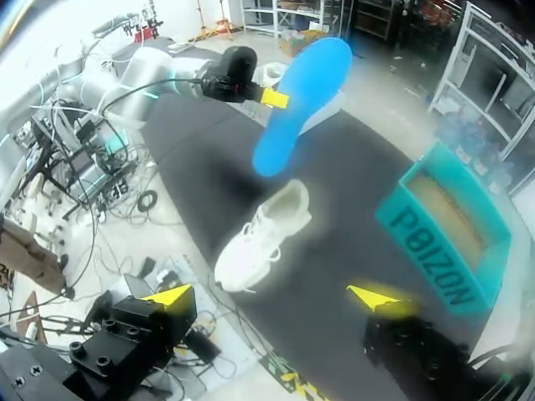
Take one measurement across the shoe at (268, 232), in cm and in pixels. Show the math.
Physical size ≈ 27.7 cm
Edge pixels: (222, 288), (306, 189)
Size in the image = √((306 - 222)² + (288 - 189)²) = 130 px
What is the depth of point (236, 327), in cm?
101.4
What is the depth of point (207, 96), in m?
0.343
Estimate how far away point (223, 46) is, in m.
3.089
